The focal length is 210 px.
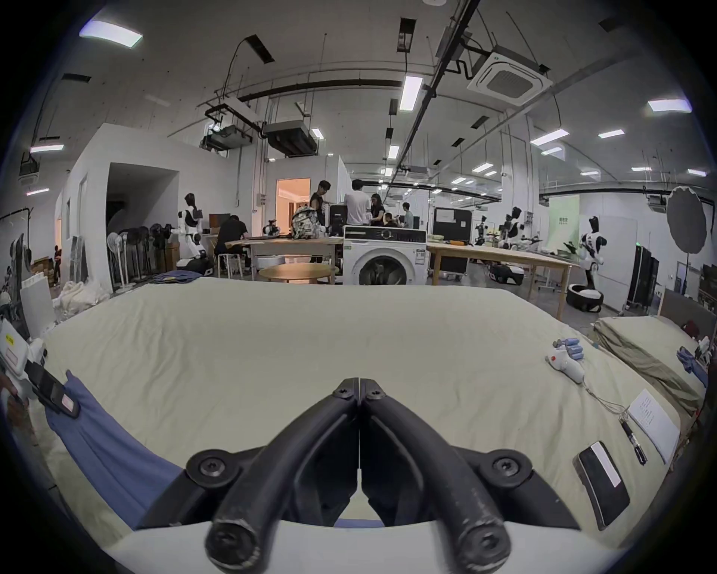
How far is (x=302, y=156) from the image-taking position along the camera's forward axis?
561.3cm

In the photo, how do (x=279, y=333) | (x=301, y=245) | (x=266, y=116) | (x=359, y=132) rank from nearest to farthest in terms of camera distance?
(x=279, y=333), (x=301, y=245), (x=266, y=116), (x=359, y=132)

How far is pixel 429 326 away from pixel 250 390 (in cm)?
49.1

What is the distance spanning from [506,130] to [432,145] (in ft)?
11.596

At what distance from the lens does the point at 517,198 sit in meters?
4.841

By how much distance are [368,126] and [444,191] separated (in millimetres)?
4075

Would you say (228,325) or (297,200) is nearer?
(228,325)

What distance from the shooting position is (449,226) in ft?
10.743

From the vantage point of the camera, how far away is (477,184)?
6.894 metres

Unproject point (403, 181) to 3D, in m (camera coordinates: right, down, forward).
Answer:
(1.852, -4.334, 7.878)

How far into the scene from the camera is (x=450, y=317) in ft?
2.148

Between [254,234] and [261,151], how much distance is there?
2571 mm

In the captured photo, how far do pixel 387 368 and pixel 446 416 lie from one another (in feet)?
0.522

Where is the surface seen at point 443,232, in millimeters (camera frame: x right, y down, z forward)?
(1429, -927, 3336)

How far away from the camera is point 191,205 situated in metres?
2.791

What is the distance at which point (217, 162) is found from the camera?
438.8 centimetres

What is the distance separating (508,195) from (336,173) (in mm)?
5340

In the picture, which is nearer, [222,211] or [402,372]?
[402,372]

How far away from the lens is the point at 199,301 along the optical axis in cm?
67.0

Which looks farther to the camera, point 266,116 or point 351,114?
point 351,114

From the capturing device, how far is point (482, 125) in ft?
18.146

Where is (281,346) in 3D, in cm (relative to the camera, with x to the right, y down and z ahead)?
(-18.3, 13.9, 46.6)

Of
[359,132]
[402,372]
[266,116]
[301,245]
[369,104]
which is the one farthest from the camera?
[359,132]
